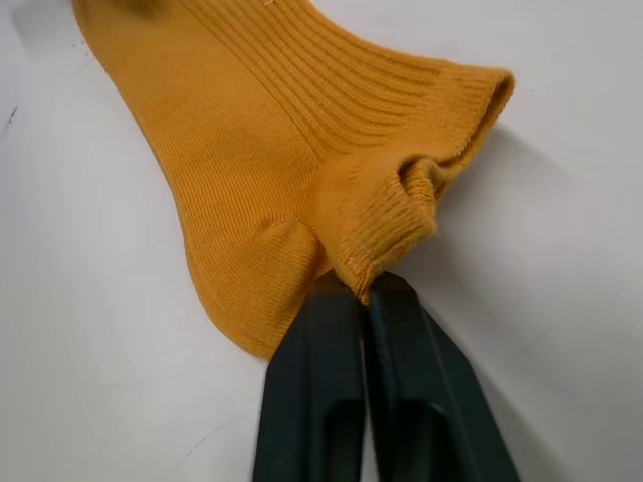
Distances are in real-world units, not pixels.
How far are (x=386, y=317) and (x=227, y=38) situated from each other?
0.134m

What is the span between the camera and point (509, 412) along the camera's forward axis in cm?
8.6

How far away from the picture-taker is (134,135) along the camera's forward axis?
14.4 centimetres

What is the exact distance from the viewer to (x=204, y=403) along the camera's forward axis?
9.9 centimetres

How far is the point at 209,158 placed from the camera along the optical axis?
0.127m

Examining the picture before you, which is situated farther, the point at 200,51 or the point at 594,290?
the point at 200,51

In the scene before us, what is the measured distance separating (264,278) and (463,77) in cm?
7.2

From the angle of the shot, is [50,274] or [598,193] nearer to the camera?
[598,193]

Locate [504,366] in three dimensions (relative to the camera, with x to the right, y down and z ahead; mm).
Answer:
(42, 29, 89)

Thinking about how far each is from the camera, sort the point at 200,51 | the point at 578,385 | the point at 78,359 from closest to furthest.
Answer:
1. the point at 578,385
2. the point at 78,359
3. the point at 200,51

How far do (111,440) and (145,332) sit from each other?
28 mm

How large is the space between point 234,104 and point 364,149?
53 millimetres

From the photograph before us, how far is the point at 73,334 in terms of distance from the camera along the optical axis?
11.5cm

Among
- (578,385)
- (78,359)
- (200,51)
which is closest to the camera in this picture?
(578,385)

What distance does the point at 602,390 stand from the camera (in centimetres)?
8.3

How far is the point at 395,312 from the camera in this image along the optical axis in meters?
0.073

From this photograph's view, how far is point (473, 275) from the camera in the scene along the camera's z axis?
3.80 inches

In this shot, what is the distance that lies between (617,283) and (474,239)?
0.033 m

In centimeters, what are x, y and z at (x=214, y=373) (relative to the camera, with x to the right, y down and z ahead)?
(-2.8, 3.4, 10.1)

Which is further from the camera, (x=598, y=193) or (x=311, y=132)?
(x=311, y=132)

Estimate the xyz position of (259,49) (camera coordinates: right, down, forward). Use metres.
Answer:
(-0.023, -0.071, 0.146)

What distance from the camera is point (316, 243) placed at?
0.331ft

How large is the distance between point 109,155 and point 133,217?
33mm
